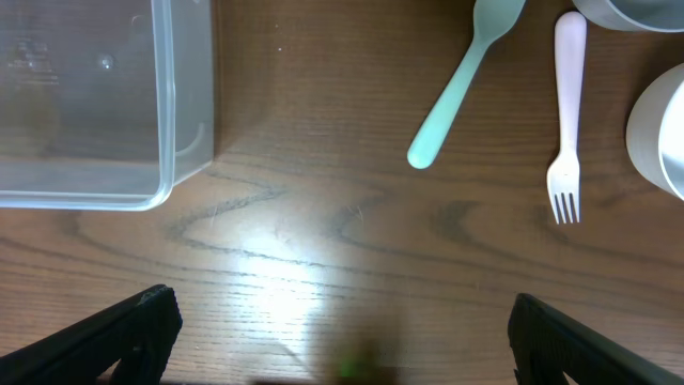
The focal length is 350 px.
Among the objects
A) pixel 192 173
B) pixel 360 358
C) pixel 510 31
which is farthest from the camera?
pixel 360 358

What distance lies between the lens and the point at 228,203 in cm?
29.5

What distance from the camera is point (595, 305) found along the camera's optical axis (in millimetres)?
304

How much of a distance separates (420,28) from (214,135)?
0.182 m

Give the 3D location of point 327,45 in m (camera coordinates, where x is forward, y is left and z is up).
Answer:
(0.265, 0.009, 0.112)

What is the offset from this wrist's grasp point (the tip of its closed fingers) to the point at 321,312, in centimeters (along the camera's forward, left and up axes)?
(22.0, 1.6, -7.5)

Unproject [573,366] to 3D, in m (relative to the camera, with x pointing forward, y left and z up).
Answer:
(0.070, -0.048, -0.035)

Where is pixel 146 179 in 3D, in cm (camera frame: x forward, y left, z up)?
(29.1, 16.2, 1.0)

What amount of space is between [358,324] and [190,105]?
0.237 meters

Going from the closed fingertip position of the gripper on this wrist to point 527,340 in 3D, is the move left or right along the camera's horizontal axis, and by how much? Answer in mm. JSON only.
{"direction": "right", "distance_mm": 47}

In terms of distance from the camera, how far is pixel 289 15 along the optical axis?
262 mm

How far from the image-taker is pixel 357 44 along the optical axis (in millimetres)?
264

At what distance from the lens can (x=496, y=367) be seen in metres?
0.321

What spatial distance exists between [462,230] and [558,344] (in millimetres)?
227

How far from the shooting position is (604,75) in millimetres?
263

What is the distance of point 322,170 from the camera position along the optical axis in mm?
286

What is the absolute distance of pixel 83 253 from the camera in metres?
0.310

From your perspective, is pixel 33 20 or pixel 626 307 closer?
pixel 33 20

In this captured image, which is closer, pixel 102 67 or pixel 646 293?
pixel 102 67

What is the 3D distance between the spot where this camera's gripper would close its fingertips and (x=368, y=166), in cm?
19.9

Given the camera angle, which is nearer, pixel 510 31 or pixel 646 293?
pixel 510 31

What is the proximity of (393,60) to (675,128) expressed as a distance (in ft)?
0.743

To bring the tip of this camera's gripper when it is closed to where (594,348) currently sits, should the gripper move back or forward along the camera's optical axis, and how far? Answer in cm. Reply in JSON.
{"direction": "back", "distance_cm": 3.0}

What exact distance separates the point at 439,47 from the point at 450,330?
0.243 metres

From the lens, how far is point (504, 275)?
0.987 ft

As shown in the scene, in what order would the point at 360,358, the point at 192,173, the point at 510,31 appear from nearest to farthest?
the point at 510,31
the point at 192,173
the point at 360,358

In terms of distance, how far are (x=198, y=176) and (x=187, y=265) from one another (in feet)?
0.270
